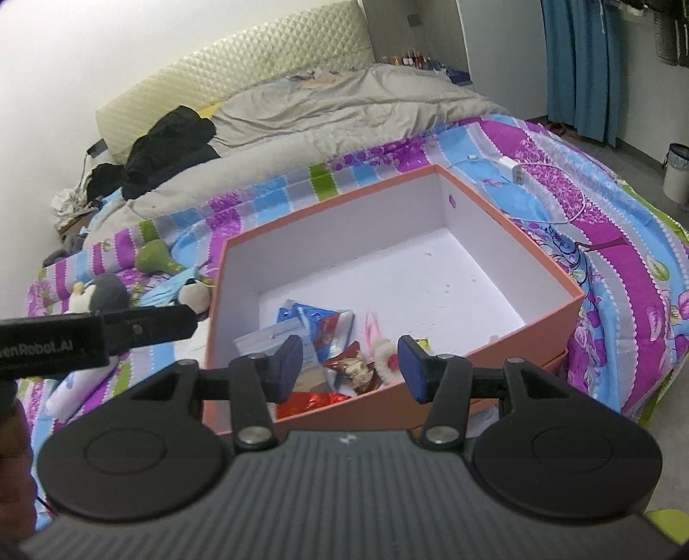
Operator: Say how far the cream quilted headboard at (x=241, y=73) is from the spot at (x=342, y=328). No need to be exact.
Robot: Roughly 187 centimetres.
Operator: Say how far the spot at (x=380, y=247) is from the spot at (x=312, y=446). No need to be exact.
Robot: Roughly 47 centimetres.
Operator: Say how far the spot at (x=519, y=97) is from the spot at (x=138, y=393). No need to be exact.
Robot: Roughly 236 centimetres.
